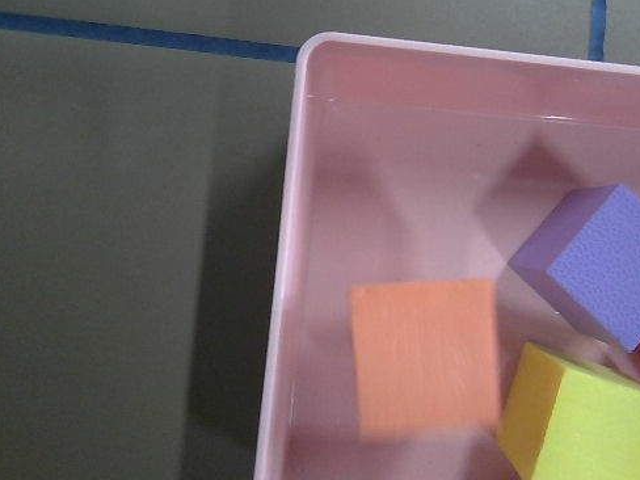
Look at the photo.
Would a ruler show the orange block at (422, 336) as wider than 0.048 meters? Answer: Yep
